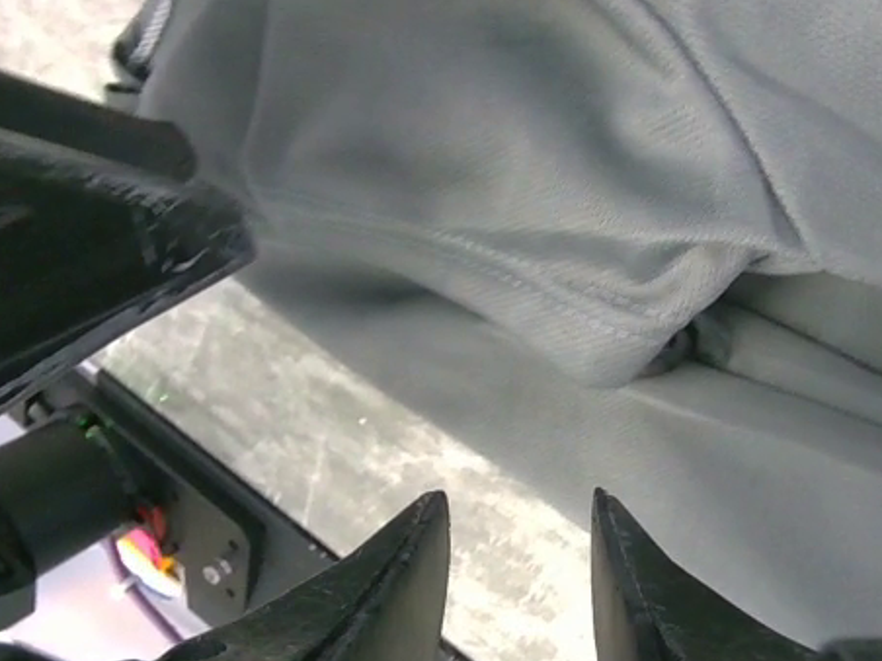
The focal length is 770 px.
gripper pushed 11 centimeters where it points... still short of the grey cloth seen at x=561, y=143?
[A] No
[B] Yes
A
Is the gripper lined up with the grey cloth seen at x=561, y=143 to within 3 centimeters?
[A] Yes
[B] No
B
